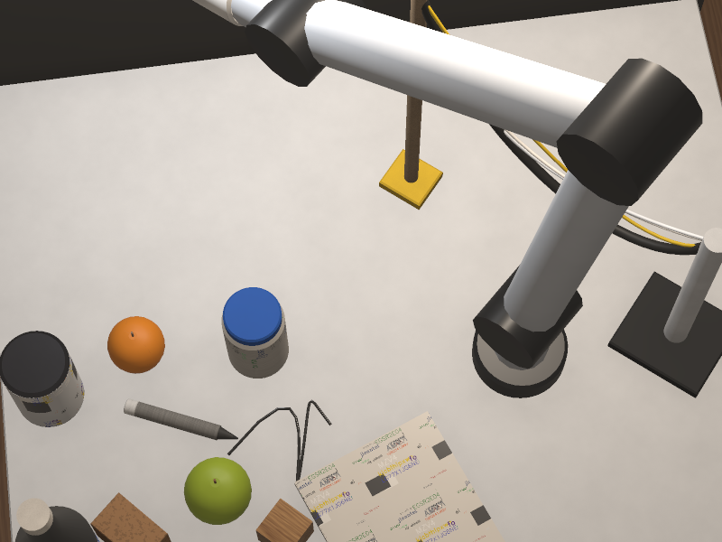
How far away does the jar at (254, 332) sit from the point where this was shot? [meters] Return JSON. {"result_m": 1.86}
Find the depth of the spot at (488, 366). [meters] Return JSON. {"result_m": 1.93}
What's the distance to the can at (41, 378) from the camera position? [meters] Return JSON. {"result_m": 1.85}
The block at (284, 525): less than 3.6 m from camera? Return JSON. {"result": true}
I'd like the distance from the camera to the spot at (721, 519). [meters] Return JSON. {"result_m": 1.90}
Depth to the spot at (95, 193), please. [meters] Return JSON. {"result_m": 2.05}
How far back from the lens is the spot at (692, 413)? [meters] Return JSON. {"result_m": 1.95}
